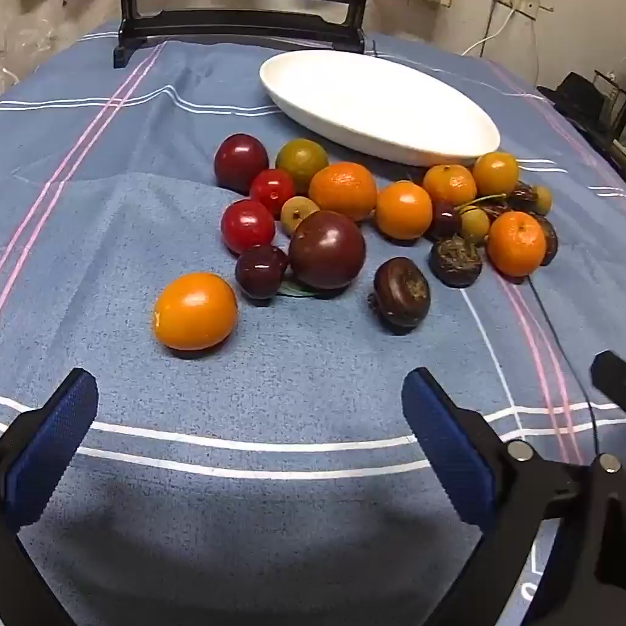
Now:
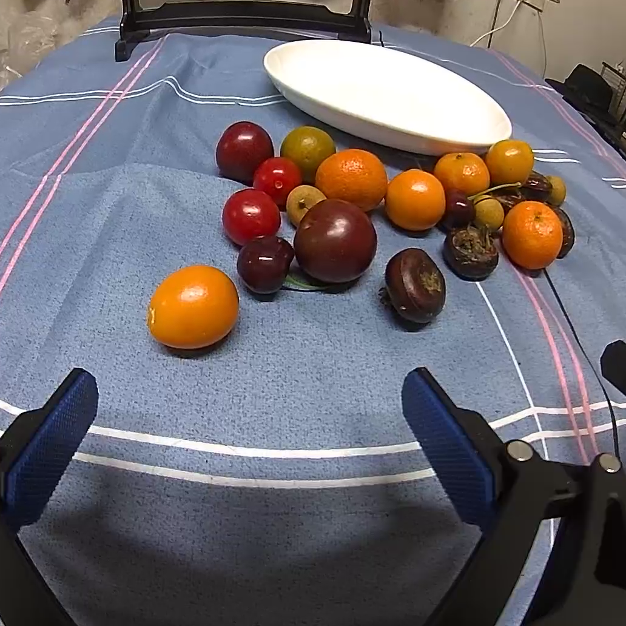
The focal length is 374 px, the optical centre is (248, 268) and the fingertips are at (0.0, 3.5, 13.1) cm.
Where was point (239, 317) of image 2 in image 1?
[237, 321]
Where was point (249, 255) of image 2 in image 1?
[246, 263]
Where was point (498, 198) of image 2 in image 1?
[484, 208]
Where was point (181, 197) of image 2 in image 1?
[180, 206]
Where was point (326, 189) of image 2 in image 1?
[319, 200]
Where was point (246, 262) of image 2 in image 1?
[243, 270]
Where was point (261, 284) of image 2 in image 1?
[257, 290]
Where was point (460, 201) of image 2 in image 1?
[446, 211]
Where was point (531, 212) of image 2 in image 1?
[514, 222]
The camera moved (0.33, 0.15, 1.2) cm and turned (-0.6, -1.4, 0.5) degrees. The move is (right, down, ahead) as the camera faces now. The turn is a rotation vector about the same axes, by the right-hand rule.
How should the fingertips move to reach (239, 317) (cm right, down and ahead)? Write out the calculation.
Match in image 1: (237, 321)
Lens distortion: small
With the camera's turn undone = (237, 321) rotated by (0.6, 1.4, -0.5) degrees = (247, 317)
Disparity in x = 247 - 239 = 8 px, too small to triangulate
Depth ~ 17.1 cm
Right of the camera = (x - centre x) * depth / focal length = (239 - 248) * 17.1 / 374 = -0.4 cm
Down from the camera = (y - centre y) * depth / focal length = (317 - 268) * 17.1 / 374 = 2.2 cm
Offset = (right, down, depth) - fingertips = (-0.4, 2.2, 17.1) - (0.0, 3.5, 13.1) = (-0.4, -1.3, 4.0) cm
Would closing now pinch that exact spot? no
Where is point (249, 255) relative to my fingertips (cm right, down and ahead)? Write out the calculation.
Match in image 1: (246, 263)
Lens distortion: small
With the camera's turn undone = (246, 263) rotated by (0.6, 1.4, -0.5) degrees = (255, 259)
Disparity in x = 255 - 249 = 6 px, too small to triangulate
Depth ~ 16.9 cm
Right of the camera = (x - centre x) * depth / focal length = (249 - 248) * 16.9 / 374 = 0.0 cm
Down from the camera = (y - centre y) * depth / focal length = (255 - 268) * 16.9 / 374 = -0.6 cm
Offset = (right, down, depth) - fingertips = (0.0, -0.6, 16.9) - (0.0, 3.5, 13.1) = (0.0, -4.1, 3.8) cm
Would closing now pinch that exact spot? no
